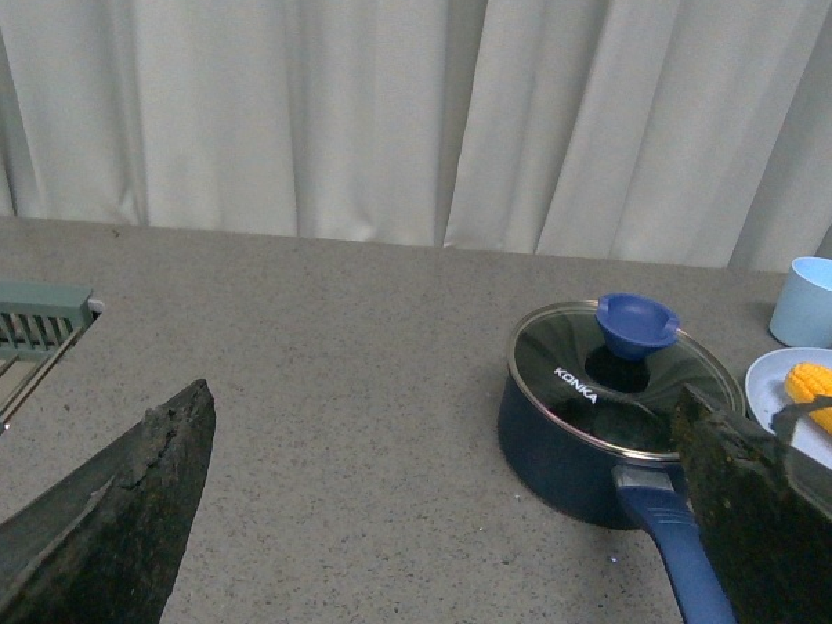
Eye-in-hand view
Am I, at my fingertips, closer than 6 in to the pot at [600, 368]?
no
how much further forward from fingertips to the lid at [615, 401]
[inches] Roughly is fine.
8
how much to move the arm left or right and up or down so it lines up with the lid at [615, 401]
[inches] Roughly is fine. Use signs: + is left and down.
[-6, 7]
